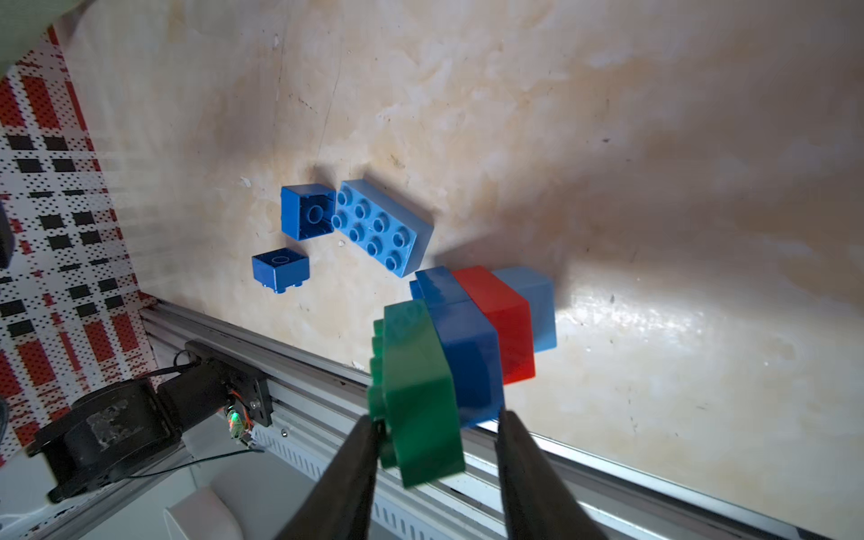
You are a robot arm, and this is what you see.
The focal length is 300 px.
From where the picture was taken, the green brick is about 8 cm away.
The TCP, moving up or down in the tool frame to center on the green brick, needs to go 2 cm up.
